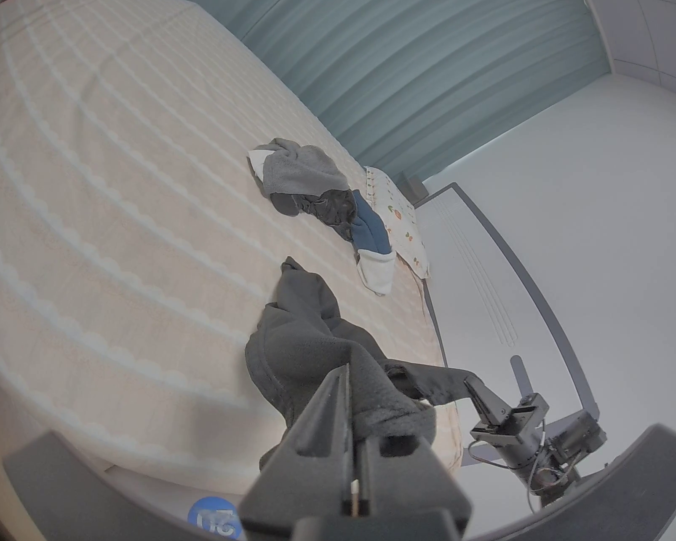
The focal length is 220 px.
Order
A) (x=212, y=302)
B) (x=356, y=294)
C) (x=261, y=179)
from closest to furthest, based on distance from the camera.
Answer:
(x=212, y=302)
(x=261, y=179)
(x=356, y=294)

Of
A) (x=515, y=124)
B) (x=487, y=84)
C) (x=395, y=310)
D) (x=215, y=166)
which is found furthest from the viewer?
(x=515, y=124)

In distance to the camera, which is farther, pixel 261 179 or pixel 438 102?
pixel 438 102

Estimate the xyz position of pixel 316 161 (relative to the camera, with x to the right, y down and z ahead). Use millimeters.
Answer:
(-52, -248, 465)

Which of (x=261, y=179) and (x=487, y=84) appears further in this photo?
(x=487, y=84)

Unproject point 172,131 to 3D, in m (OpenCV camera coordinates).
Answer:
(-0.295, -0.238, 0.288)

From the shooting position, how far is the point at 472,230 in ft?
3.246

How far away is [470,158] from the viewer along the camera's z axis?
1362mm

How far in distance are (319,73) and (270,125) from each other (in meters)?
0.981

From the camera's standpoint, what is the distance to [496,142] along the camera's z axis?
123.6cm

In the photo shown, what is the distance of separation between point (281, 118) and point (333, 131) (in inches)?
33.64

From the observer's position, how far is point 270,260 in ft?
1.194

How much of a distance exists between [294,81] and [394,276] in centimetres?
141.6

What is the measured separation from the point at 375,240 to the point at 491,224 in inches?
30.03

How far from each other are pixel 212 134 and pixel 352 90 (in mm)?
1274

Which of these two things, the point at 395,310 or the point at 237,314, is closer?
the point at 237,314

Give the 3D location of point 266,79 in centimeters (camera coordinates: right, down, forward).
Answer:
(-34.4, -87.2, 77.0)

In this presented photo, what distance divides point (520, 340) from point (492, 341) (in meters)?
0.101

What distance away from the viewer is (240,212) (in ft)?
1.162

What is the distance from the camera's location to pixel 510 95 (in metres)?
1.018

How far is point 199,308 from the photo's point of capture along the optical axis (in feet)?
0.778

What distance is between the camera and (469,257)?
0.916m

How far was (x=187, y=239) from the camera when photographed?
259 mm
